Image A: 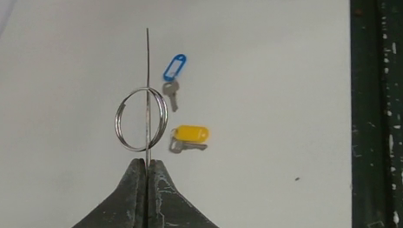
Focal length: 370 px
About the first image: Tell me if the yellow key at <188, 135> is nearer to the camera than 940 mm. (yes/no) Yes
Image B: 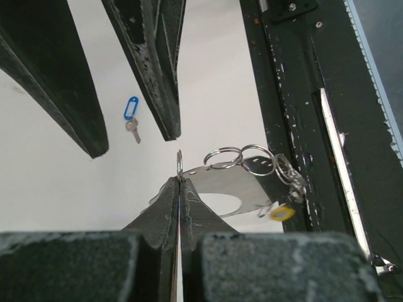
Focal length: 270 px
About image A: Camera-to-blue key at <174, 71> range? 557 mm
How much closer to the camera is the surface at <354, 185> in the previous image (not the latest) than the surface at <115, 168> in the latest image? 82 mm
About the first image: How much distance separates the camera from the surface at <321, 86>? 468 mm
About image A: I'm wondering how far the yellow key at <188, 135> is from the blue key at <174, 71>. 114 mm
